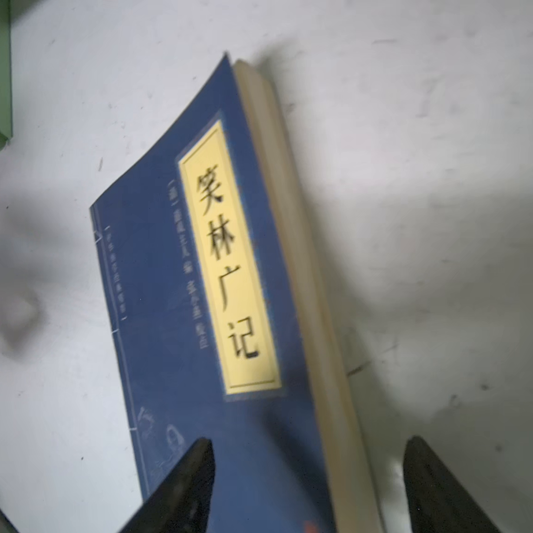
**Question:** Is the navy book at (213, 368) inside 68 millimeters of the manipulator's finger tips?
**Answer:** Yep

